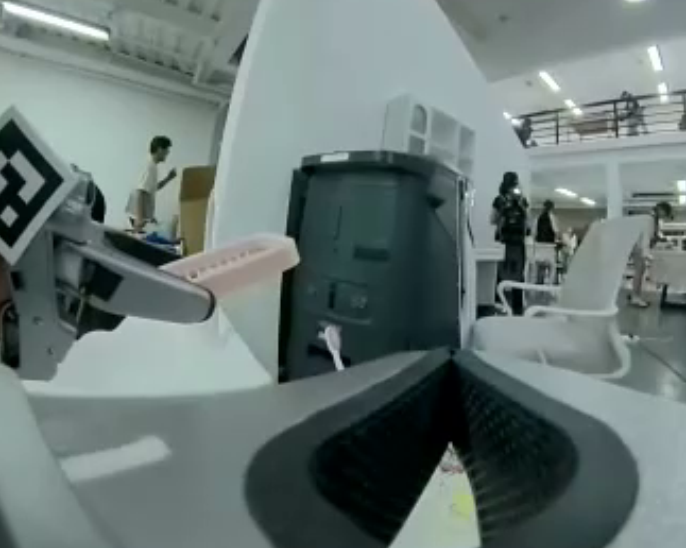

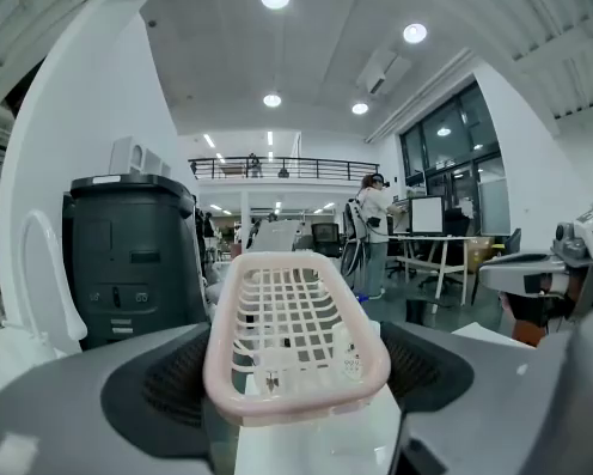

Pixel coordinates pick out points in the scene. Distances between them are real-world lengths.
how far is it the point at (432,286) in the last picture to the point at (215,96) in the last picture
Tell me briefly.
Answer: 6.97 m or so.
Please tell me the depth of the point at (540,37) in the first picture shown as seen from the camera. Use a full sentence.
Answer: The point at (540,37) in the first picture shown sits about 4.24 m away.
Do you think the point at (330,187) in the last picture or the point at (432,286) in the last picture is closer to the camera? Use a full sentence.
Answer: That would be the point at (432,286) in the last picture.
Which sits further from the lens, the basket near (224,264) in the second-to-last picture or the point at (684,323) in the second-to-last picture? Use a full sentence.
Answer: It would be the point at (684,323) in the second-to-last picture.
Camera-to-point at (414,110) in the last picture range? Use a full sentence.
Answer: The camera is 4.03 m from the point at (414,110) in the last picture.
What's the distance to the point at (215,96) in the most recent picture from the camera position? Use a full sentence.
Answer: The camera is 4.37 m from the point at (215,96) in the most recent picture.
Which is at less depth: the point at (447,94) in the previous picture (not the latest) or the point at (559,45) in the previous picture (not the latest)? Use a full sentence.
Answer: The point at (447,94) in the previous picture (not the latest) is closest.
